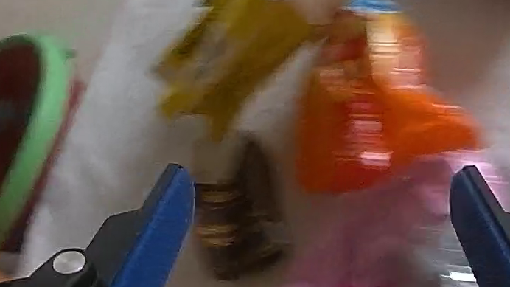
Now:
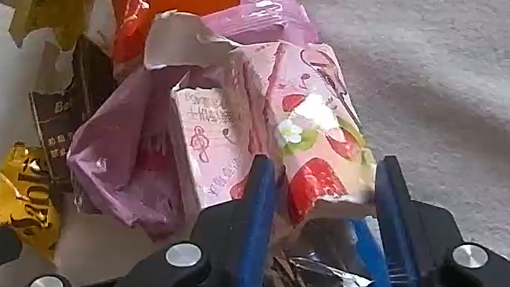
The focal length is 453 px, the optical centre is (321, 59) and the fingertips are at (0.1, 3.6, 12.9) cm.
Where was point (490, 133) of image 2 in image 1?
out of view
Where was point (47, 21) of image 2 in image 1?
[205, 111]
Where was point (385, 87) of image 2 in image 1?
out of view
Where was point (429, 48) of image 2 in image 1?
out of view
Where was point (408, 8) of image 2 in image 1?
out of view
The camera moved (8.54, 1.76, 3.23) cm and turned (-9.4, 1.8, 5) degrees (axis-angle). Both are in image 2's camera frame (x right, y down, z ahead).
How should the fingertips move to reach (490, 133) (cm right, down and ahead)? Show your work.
Same point in image 1: out of view, so can't triangulate
Estimated depth ≈ 16.6 cm
Right of the camera ≈ 6.6 cm
Down from the camera ≈ 2.9 cm
From the fingertips = (right, down, depth) - fingertips = (6.6, 2.9, 16.6) - (0.1, 3.6, 12.9) = (6.5, -0.7, 3.7) cm
Would the fingertips close on that exact spot? no
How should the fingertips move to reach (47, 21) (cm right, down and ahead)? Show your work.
Same point in image 1: (205, 111)
Lens distortion: too large to triangulate
Estimated depth ≈ 22.7 cm
Right of the camera ≈ -15.9 cm
Down from the camera ≈ -2.2 cm
From the fingertips = (right, down, depth) - fingertips = (-15.9, -2.2, 22.7) - (0.1, 3.6, 12.9) = (-16.0, -5.8, 9.8) cm
Would the fingertips close on that exact spot? no
